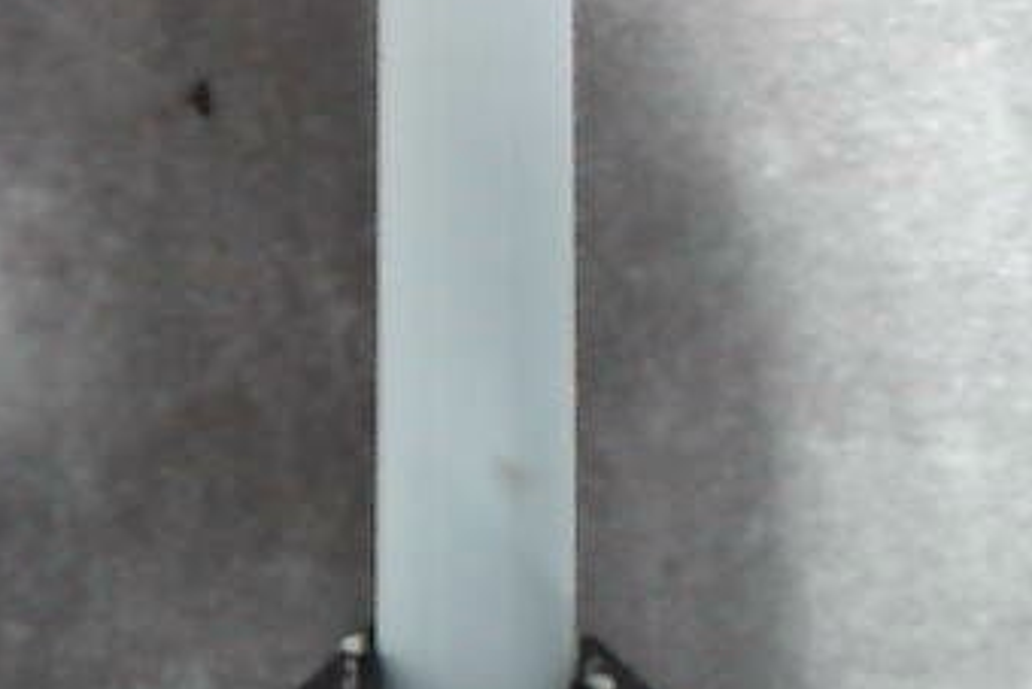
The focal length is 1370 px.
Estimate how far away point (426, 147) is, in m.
0.119
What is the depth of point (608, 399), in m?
0.154
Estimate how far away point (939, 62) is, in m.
0.169
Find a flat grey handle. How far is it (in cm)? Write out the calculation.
Location: (471, 438)
Endpoints: (378, 405), (575, 406)
Size in pixels = sqrt((575 - 378)**2 + (406 - 405)**2) = 197 px
True size ~ 1.7 cm
Depth = focal length * true size / size in pixels = 1370 * 1.7 / 197 = 11.8 cm
